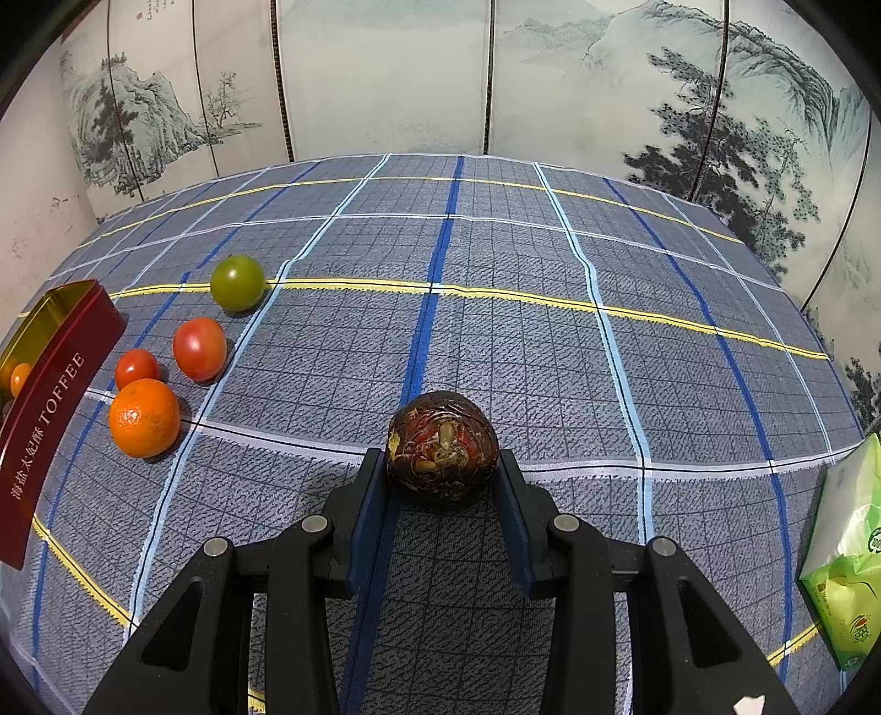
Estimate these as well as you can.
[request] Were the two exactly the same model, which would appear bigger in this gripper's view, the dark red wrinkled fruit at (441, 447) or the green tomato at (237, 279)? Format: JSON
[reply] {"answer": "the dark red wrinkled fruit"}
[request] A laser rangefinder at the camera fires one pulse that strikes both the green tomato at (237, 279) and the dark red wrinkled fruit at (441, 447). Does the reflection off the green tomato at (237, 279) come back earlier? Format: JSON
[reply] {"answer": "no"}
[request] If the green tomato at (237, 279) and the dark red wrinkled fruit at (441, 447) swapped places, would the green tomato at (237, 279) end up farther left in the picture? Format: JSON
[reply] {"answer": "no"}
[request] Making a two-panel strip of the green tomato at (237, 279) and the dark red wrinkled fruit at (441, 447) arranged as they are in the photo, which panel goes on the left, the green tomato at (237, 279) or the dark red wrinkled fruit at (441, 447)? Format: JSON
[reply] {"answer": "the green tomato"}
